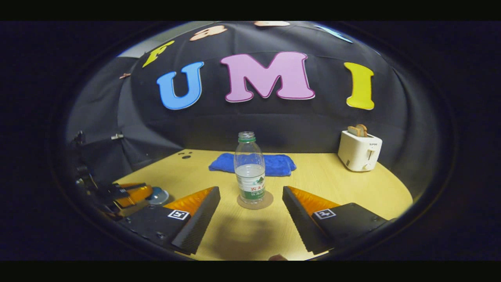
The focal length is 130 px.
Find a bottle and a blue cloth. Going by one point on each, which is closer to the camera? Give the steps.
Bottle: at (249, 159), depth ≈ 24.7 cm
Blue cloth: at (279, 163), depth ≈ 51.4 cm
Depths: 24.7 < 51.4
Answer: bottle
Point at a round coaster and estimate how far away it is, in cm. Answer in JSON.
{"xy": [265, 203], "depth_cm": 31.3}
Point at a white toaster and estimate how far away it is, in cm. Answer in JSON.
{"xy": [354, 155], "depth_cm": 37.6}
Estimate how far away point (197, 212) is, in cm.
8.9
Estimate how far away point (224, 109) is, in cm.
60.1
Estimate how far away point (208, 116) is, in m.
0.643
